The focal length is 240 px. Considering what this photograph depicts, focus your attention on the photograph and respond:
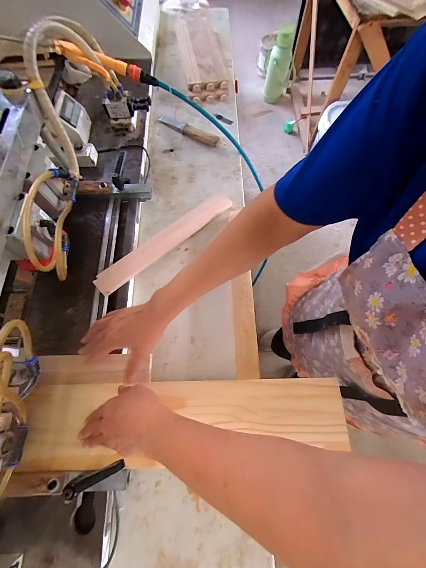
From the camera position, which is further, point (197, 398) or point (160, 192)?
point (160, 192)

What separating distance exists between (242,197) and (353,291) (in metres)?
0.402

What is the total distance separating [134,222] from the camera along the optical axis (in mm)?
539

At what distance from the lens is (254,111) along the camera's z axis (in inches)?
81.88

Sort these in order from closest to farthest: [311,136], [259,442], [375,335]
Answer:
[259,442] < [375,335] < [311,136]

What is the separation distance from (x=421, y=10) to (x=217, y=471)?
179.3cm

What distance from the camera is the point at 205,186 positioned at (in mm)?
598

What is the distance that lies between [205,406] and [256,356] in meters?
0.122

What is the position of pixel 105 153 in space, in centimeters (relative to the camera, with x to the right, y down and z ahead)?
(-26.6, -32.2, 60.1)

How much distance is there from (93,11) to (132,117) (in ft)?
1.124

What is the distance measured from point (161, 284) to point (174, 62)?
0.744 m

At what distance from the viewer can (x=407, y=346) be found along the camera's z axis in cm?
21.7

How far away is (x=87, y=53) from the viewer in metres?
0.483

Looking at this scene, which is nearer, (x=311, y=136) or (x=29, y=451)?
(x=29, y=451)

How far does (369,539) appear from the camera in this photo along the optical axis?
5.78 inches

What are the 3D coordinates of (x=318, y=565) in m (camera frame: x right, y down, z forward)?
(0.067, 0.177, 0.153)

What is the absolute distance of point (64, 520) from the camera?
1.176 feet

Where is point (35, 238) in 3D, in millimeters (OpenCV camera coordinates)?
(-291, -75, 399)

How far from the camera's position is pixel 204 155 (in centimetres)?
63.3

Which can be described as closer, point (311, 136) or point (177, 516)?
point (177, 516)

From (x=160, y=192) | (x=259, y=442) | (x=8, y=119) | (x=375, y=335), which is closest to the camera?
(x=259, y=442)

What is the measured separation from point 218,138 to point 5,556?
34.24 inches

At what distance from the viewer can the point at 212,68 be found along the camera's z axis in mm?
743
